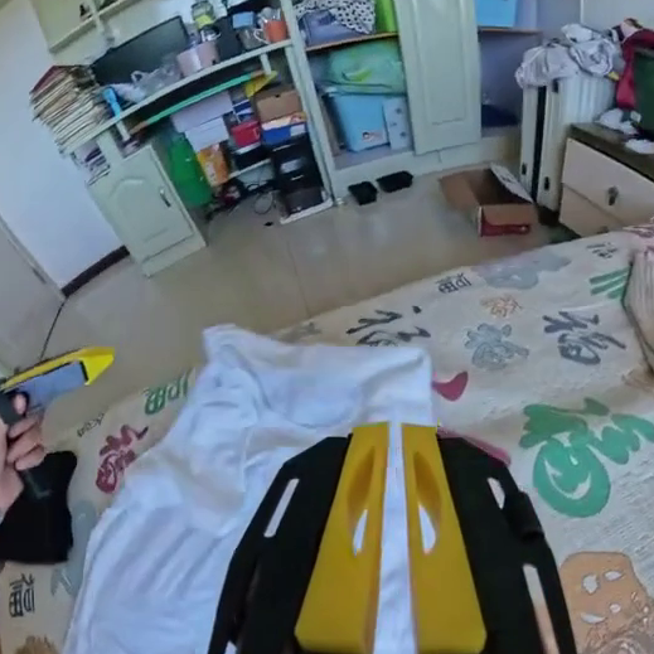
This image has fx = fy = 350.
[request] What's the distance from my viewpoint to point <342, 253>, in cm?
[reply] 153.3
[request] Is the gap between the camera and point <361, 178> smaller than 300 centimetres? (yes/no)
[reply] yes
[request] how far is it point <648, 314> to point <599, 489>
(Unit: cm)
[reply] 30.1
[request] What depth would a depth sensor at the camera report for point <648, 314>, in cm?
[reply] 38.8
